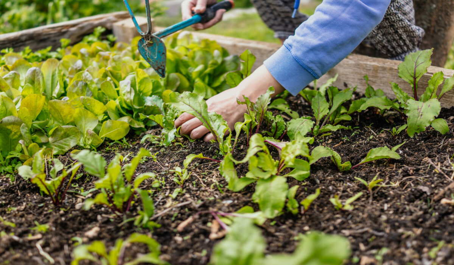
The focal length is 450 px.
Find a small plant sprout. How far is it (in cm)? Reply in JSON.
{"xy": [115, 180], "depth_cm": 64.9}
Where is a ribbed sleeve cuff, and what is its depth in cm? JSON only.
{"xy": [288, 70], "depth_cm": 84.9}
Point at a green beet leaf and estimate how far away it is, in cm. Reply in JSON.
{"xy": [415, 68], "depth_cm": 86.9}
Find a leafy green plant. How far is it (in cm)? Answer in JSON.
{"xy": [268, 172], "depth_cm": 68.6}
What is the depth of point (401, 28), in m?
1.048
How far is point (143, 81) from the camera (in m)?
0.949
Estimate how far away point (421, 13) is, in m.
1.202
